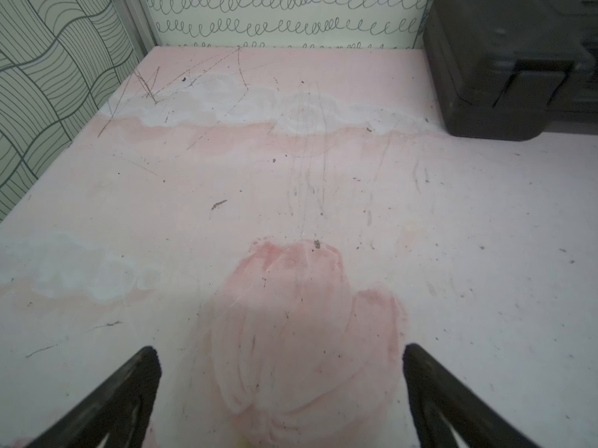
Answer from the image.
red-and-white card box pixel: can't see any red-and-white card box
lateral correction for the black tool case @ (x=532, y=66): right
